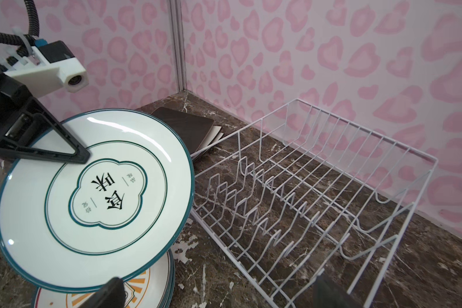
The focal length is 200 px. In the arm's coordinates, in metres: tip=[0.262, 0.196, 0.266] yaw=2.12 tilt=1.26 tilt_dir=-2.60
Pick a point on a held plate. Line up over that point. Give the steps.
Held plate: at (94, 200)
Spot straight below the gripper: below the image
Error right in the image ≈ -0.137 m
Error up in the image ≈ 0.112 m
Image right, in the arm's axes = (cos(yaw), sin(yaw)) = (cos(2.12), sin(2.12)) = (-0.522, 0.853)
Image up, in the arm's axes = (-sin(yaw), cos(yaw)) = (-0.853, -0.522)
Move = error right × image right + error up × image up = -0.137 × (-0.522, 0.853) + 0.112 × (-0.853, -0.522) = (-0.024, -0.175) m
New position = tip + move = (0.262, 0.196) + (-0.024, -0.175) = (0.238, 0.021) m
Length of the move = √((-0.024)² + (-0.175)²) = 0.177 m
Lined up to begin with (within 0.02 m)? 0.177 ≥ 0.02, so no
